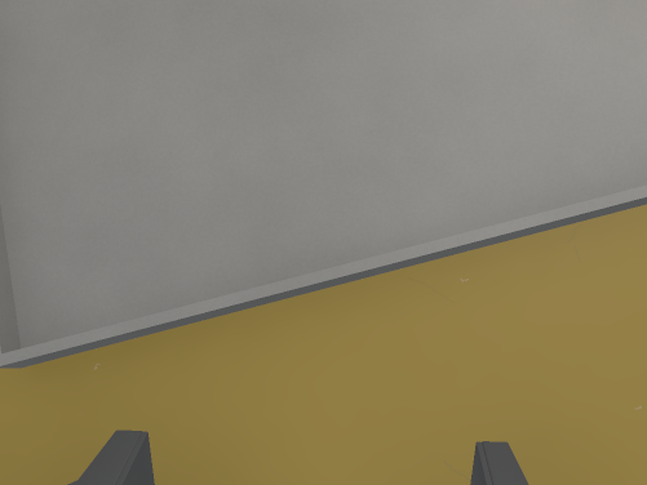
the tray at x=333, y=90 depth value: 16.9 cm.
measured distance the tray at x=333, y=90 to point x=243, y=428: 9.2 cm.
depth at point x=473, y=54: 16.6 cm.
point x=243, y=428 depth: 15.7 cm.
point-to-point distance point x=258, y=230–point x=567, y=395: 8.8 cm.
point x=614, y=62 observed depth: 16.2 cm.
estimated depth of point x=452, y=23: 16.9 cm.
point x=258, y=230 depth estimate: 16.3 cm.
